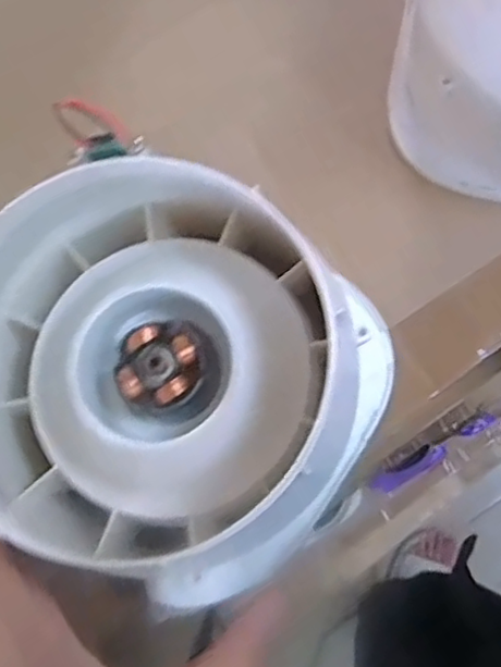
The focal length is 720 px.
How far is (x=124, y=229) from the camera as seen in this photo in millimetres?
268

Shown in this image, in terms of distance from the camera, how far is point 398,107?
0.30 meters

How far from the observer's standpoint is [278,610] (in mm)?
781

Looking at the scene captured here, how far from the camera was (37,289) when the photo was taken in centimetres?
26.6

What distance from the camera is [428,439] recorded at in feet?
1.91

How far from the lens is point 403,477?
0.97 meters

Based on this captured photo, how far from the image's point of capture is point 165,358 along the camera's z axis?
0.771 feet

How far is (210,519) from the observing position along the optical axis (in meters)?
0.24

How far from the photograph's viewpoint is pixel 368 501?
0.96 m
